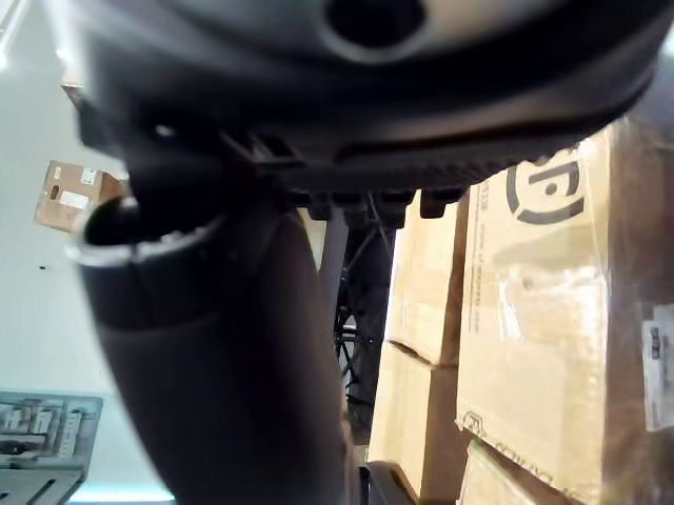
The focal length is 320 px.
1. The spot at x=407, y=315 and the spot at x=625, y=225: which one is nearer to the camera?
The spot at x=625, y=225 is closer to the camera.
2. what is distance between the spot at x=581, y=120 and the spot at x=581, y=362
Estimated: 0.178 m.
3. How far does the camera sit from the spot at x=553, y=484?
0.179 m or so.
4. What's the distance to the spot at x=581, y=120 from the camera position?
Depth: 0.051 m.
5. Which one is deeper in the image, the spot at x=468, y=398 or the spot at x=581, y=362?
The spot at x=468, y=398 is more distant.
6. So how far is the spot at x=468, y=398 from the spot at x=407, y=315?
That's roughly 0.117 m.
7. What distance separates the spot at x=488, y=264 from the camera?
0.261 m.
